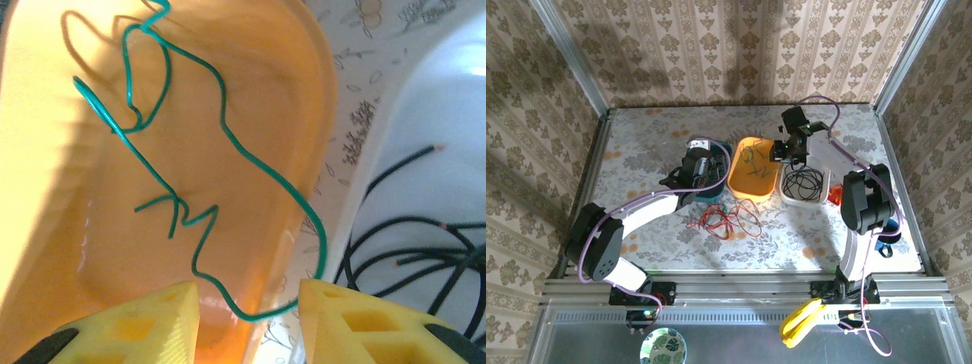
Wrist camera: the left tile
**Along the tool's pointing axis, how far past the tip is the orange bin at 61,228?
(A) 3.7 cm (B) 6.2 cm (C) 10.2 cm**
(C)

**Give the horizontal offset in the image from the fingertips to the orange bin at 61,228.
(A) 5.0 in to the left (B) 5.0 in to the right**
(A)

